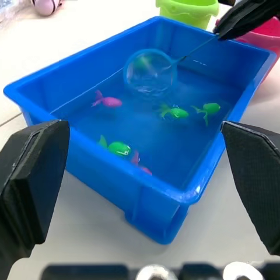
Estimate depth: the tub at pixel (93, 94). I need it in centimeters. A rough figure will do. Approximately 29 cm.
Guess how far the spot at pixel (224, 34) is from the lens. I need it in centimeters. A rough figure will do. Approximately 29 cm.
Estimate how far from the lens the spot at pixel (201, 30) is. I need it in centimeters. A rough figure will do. Approximately 34 cm.
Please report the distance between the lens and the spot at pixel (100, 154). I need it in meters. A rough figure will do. Approximately 0.16 m.
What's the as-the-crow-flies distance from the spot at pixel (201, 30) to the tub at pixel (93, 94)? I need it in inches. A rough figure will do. Approximately 7 in.
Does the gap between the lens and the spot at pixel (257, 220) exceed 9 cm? No.
